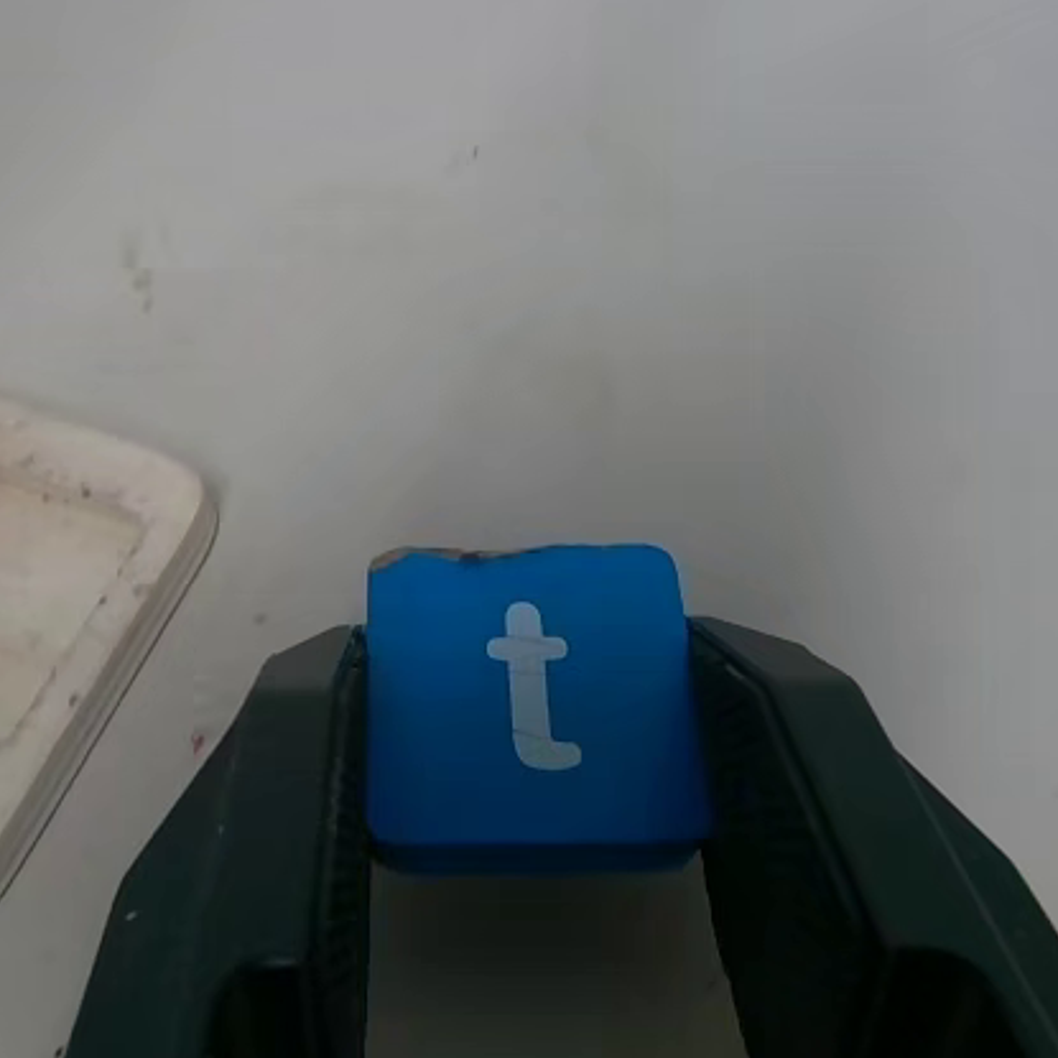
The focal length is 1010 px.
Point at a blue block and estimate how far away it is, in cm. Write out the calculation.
Pixel: (531, 738)
Edge pixels: (537, 551), (537, 870)
Size in the image = 870 - 551 = 319 px
Physical size ≈ 3.0 cm
Distance = focal length · physical size / size in the image = 1010 · 3.0 / 319 = 9.5 cm
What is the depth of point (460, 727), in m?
0.089
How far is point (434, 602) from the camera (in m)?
0.096
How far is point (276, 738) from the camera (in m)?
0.073
